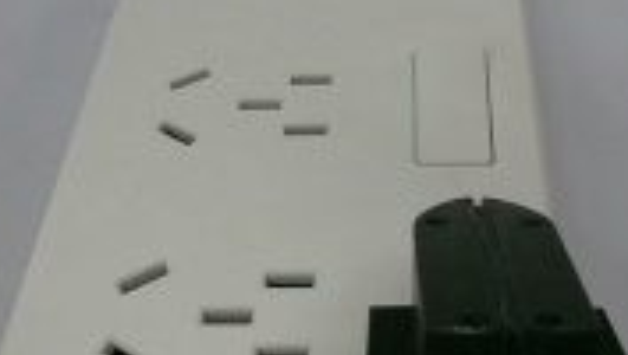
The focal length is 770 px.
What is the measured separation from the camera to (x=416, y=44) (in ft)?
0.49

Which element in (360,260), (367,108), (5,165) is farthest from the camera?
(5,165)

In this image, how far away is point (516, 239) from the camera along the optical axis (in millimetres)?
89

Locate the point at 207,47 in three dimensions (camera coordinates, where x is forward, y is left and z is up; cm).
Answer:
(15.6, 2.0, 2.5)

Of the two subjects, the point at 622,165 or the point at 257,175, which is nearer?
the point at 257,175

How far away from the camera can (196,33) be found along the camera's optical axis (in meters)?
0.16

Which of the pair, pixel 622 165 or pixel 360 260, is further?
pixel 622 165

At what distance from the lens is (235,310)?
0.12 m

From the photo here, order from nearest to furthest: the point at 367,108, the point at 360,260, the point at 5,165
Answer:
1. the point at 360,260
2. the point at 367,108
3. the point at 5,165

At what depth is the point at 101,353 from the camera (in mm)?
116

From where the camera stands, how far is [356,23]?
6.10 inches

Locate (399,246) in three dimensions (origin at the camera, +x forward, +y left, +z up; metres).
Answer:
(0.121, -0.014, -0.011)

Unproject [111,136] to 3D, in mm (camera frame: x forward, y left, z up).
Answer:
(144, 35, 7)

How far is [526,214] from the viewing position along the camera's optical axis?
9.5cm

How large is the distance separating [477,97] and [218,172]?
4.8cm

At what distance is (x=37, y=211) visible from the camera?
0.17m

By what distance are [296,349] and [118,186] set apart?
0.04 m

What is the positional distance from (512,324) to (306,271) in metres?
0.05

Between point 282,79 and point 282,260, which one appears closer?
point 282,260

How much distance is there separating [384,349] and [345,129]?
0.06m

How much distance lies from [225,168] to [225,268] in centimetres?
2.0

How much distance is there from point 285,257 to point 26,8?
0.12 meters

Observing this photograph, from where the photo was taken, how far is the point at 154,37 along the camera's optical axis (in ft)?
0.52
